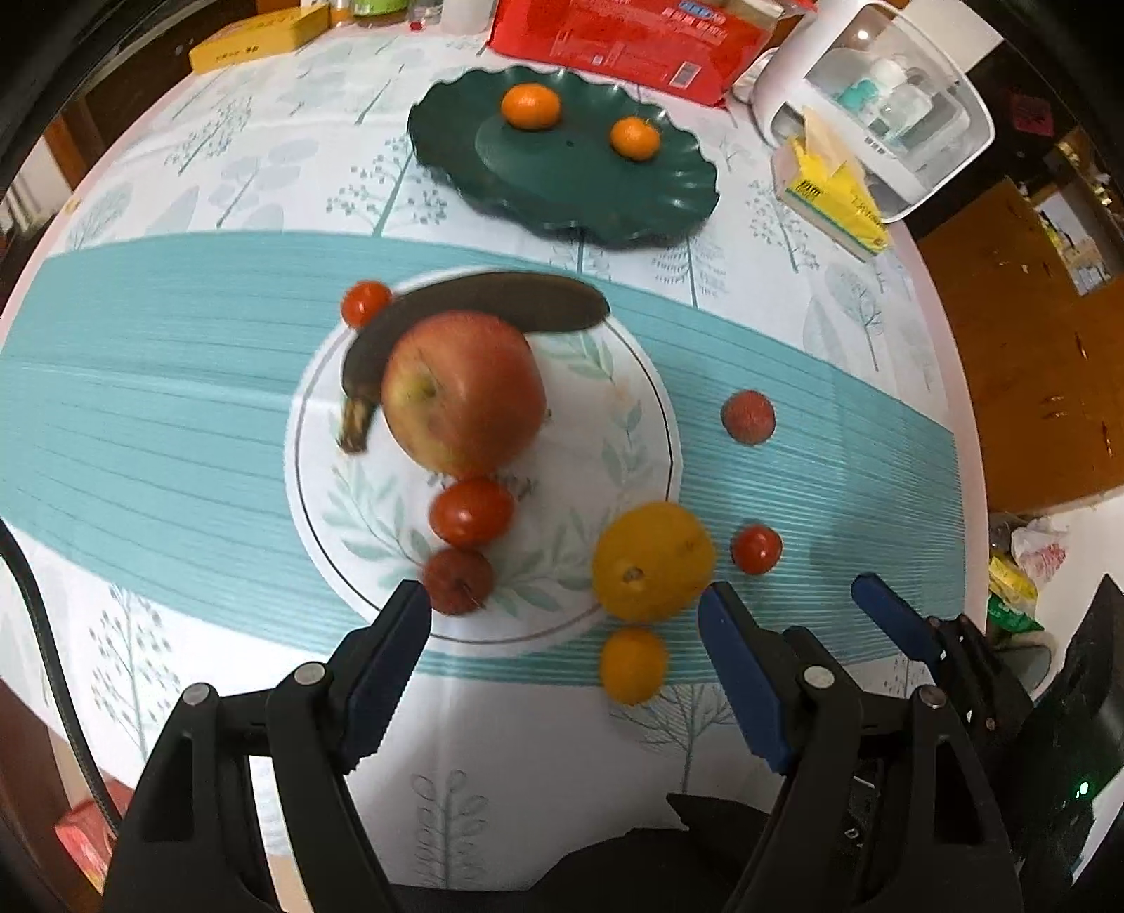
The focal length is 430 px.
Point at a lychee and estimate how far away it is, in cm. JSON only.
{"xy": [457, 579], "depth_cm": 16.6}
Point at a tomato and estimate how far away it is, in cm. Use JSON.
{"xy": [468, 510], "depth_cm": 17.3}
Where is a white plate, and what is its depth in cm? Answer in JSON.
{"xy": [619, 449], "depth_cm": 22.6}
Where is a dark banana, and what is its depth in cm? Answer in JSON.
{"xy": [491, 299], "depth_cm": 19.5}
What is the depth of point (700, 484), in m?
0.23
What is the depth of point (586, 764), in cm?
18.5
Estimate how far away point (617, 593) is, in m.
0.18
